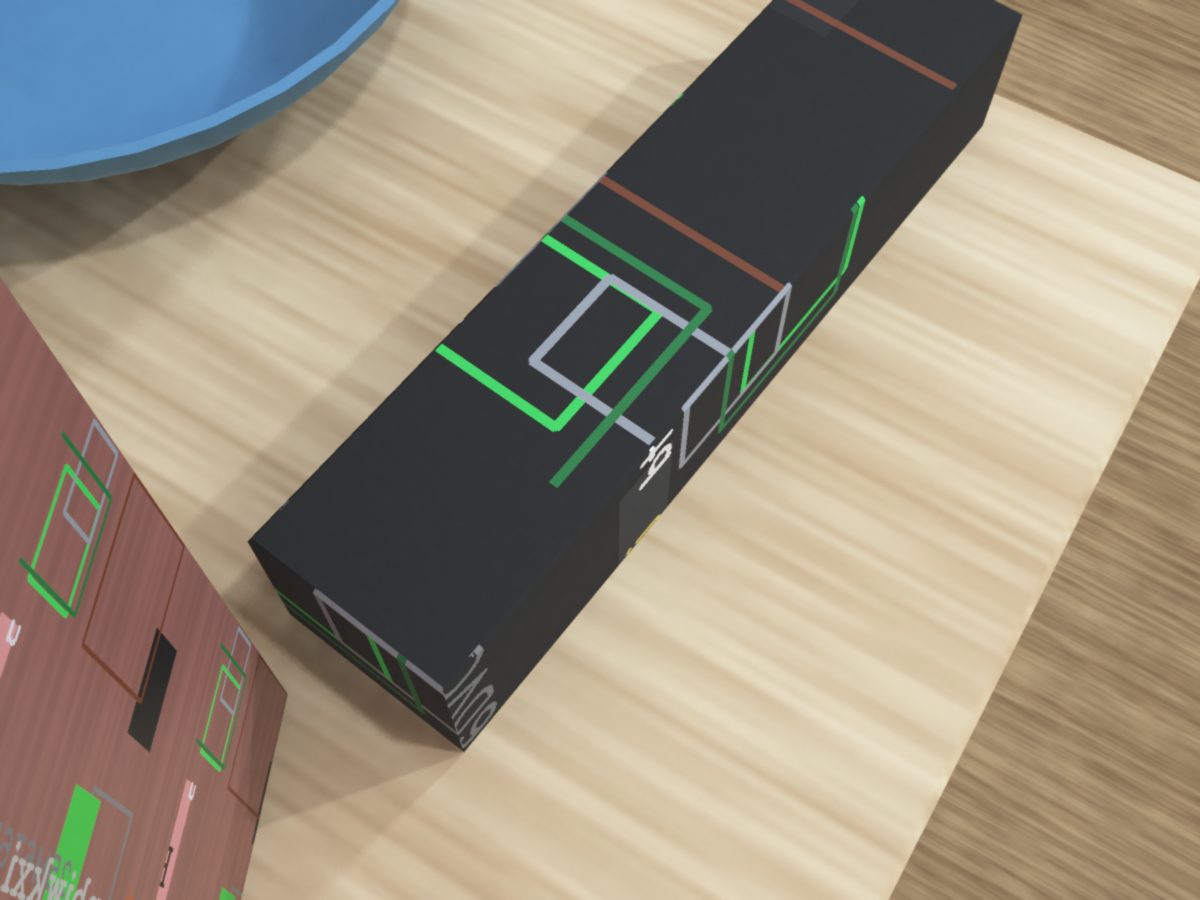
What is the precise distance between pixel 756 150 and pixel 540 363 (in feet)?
0.219

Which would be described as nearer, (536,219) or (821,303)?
(821,303)

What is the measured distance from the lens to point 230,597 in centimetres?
27.6

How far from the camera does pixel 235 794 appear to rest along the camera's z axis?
238 mm

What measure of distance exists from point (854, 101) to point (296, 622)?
0.515 ft

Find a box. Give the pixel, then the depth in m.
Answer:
(625,348), 0.258 m

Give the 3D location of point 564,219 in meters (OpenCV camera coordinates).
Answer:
(-0.007, -0.046, 0.272)

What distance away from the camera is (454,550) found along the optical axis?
0.239m

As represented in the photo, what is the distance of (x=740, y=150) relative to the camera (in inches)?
11.02

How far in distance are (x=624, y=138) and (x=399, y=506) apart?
12.8cm

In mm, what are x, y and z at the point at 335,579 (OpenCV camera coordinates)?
(-46, 22, 237)

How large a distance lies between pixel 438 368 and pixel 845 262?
0.093 meters

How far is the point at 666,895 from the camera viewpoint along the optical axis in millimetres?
248

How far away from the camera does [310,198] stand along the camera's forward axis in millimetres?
322

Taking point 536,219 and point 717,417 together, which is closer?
point 717,417

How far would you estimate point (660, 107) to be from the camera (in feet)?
1.096

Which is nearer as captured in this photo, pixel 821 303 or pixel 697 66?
pixel 821 303

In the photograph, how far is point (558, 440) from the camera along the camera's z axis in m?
0.249
